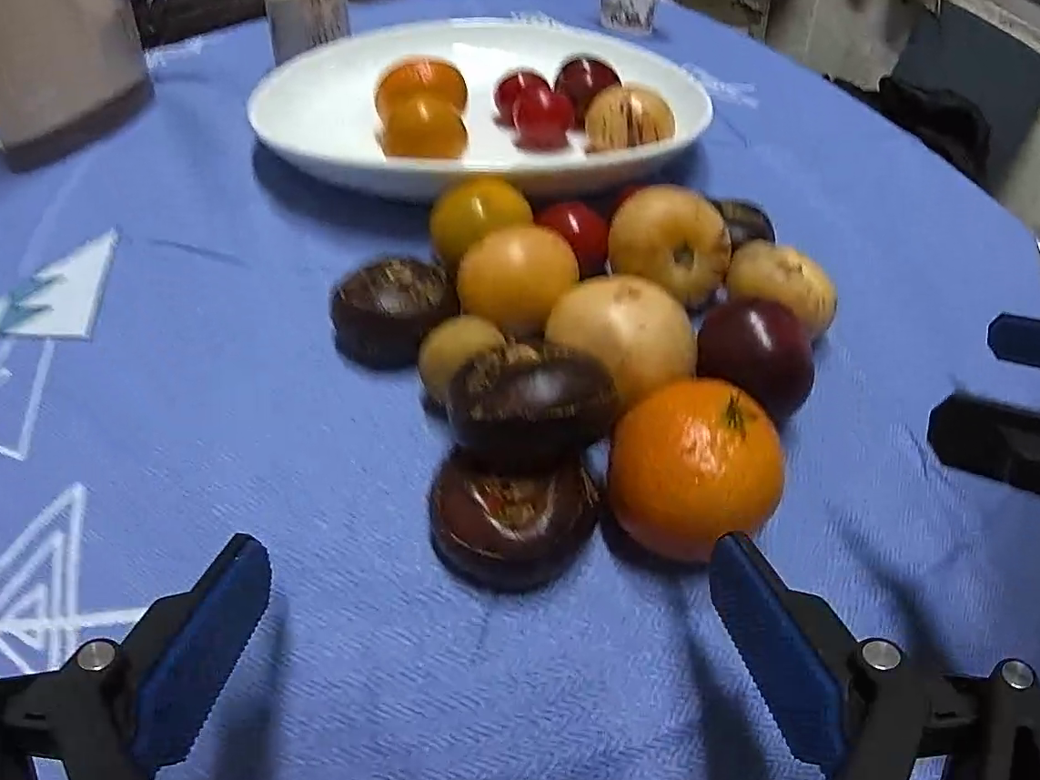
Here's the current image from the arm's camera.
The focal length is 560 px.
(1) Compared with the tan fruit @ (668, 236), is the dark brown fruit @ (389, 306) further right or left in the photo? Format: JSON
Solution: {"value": "left"}
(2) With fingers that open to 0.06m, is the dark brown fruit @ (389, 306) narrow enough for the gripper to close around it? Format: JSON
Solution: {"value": true}
